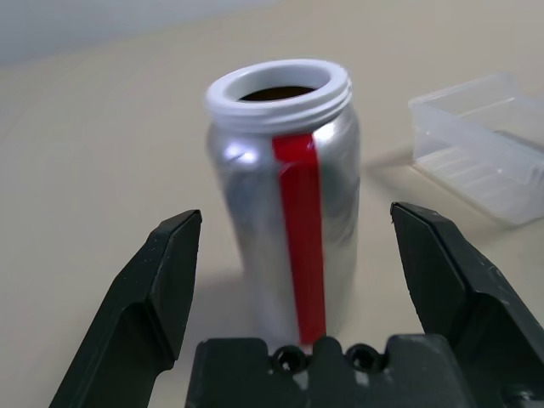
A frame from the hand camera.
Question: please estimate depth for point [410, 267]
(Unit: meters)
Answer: Point [410, 267] sits about 0.107 meters away.

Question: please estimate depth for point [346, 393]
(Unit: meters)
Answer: Point [346, 393] sits about 0.056 meters away.

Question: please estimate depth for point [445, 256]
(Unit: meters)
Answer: Point [445, 256] sits about 0.087 meters away.

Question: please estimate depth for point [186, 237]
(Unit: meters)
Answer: Point [186, 237] sits about 0.111 meters away.

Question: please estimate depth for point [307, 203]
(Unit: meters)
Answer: Point [307, 203] sits about 0.105 meters away.

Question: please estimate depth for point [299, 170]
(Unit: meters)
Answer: Point [299, 170] sits about 0.097 meters away.

